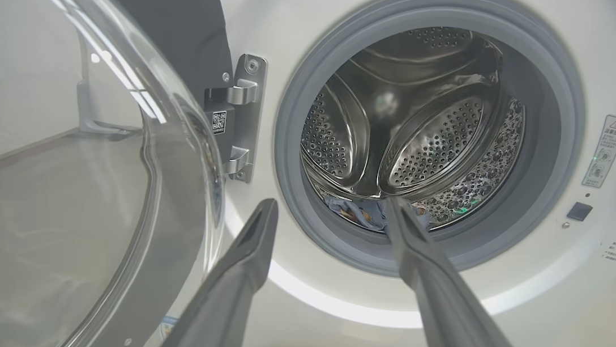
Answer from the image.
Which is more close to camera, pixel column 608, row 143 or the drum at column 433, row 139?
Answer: Pixel column 608, row 143.
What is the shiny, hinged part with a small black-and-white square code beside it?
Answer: A metal door hinge
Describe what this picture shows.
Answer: Two grey gripper fingers point toward an open, white front-loading machine with a perforated metal interior and some bluish cloth-like material at the bottom.
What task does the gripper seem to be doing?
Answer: It seems to be loading or unloading laundry at a front-loading washing machine.
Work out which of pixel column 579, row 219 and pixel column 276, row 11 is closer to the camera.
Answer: Pixel column 276, row 11.
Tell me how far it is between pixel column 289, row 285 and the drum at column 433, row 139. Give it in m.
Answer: 0.359 m.
